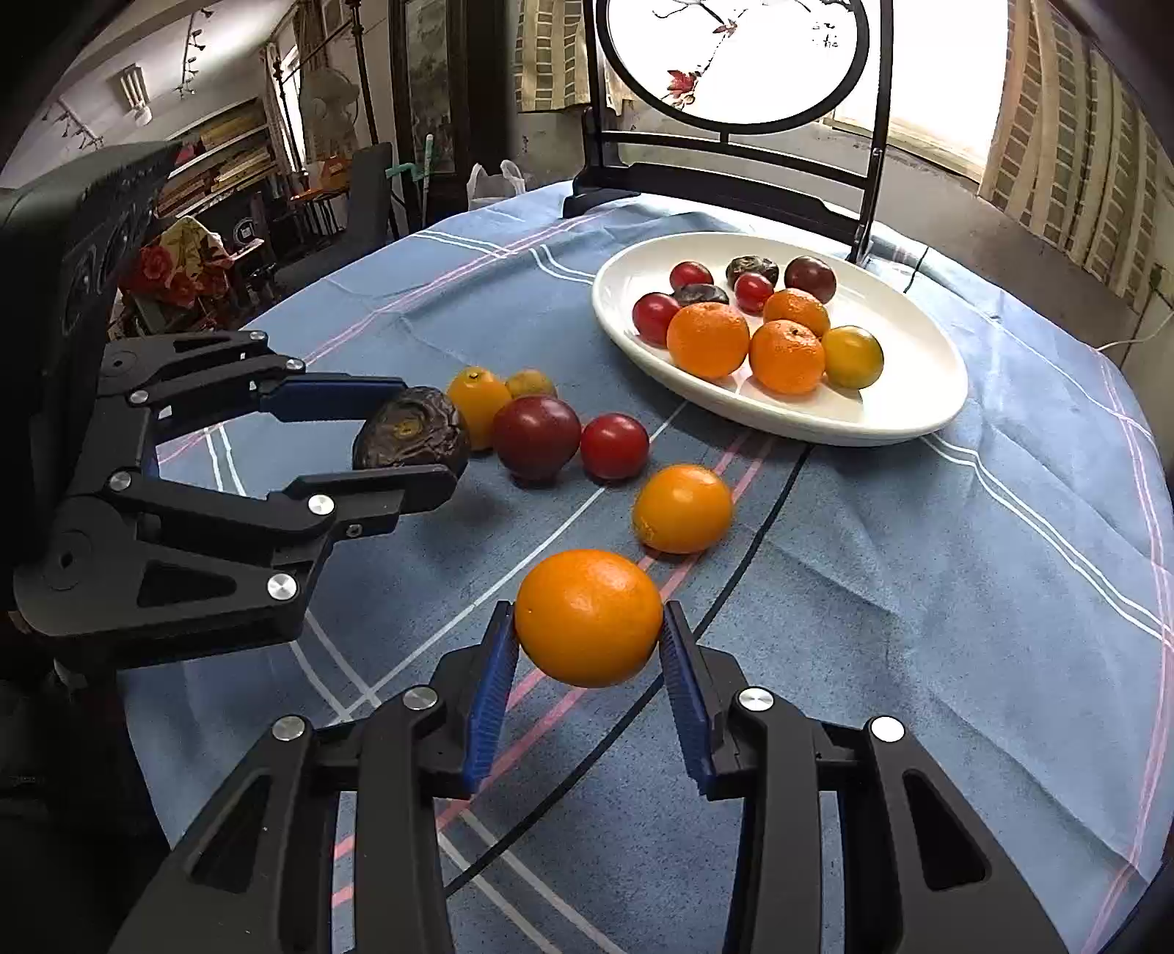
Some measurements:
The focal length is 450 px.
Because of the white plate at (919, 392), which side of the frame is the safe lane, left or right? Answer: left
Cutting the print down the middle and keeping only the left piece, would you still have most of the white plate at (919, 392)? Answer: no
